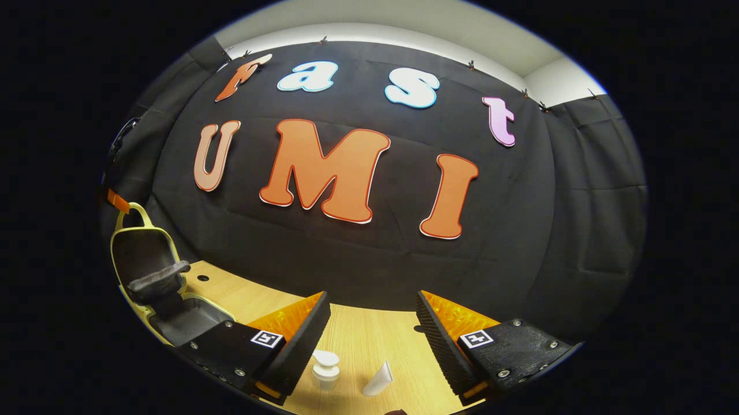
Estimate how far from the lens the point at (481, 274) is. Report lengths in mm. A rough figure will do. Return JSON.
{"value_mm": 590}
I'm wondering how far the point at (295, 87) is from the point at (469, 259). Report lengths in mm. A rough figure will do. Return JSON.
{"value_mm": 932}
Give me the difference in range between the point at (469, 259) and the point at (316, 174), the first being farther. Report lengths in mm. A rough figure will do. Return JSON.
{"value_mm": 81}
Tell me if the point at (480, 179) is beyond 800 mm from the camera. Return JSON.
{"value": false}
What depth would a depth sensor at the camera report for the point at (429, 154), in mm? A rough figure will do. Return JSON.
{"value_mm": 522}
